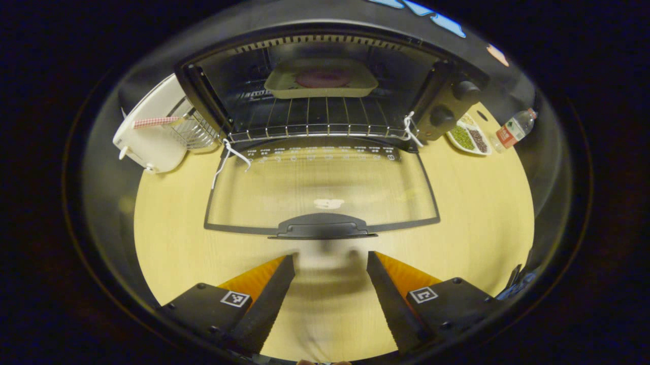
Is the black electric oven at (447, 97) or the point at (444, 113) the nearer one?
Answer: the black electric oven at (447, 97)
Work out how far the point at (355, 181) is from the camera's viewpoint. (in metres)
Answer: around 0.209 m
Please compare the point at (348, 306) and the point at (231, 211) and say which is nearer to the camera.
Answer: the point at (348, 306)
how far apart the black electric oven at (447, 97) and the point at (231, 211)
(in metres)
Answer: around 0.329 m
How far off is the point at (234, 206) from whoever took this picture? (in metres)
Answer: around 0.197 m
